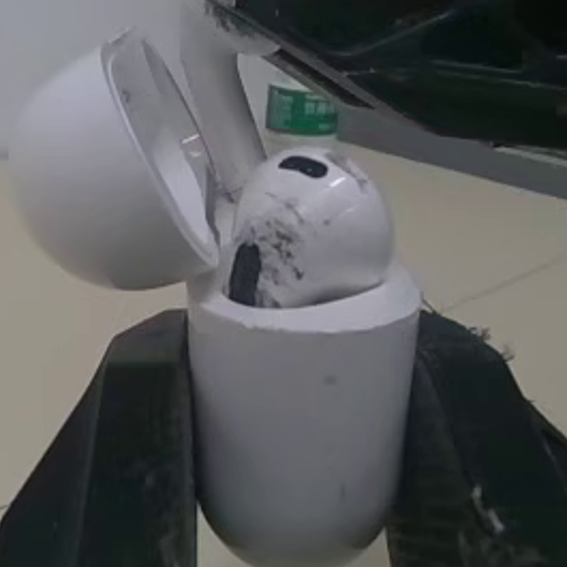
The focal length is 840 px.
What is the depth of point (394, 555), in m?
0.077
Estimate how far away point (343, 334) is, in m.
0.068
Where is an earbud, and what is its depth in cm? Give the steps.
Location: (311, 221)
Edges: (234, 227), (392, 227)
Apparent size = 392 - 234 = 158 px
Physical size ≈ 1.3 cm
Distance from the camera = focal length · physical size / apparent size = 840 · 1.3 / 158 = 6.9 cm
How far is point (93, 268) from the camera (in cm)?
7.6
